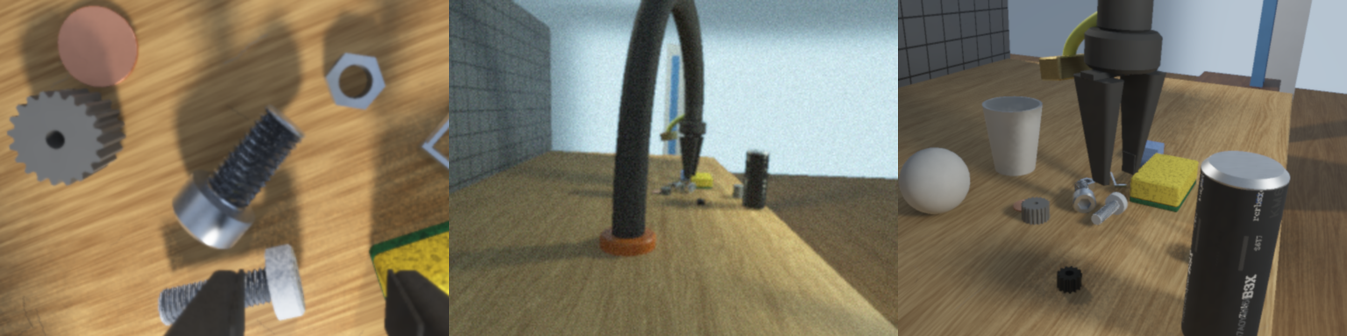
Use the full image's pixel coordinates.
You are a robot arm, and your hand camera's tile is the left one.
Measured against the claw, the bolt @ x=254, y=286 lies left.
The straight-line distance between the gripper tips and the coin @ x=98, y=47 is 10.1 centimetres.
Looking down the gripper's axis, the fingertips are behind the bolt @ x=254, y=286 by 2.1 centimetres.
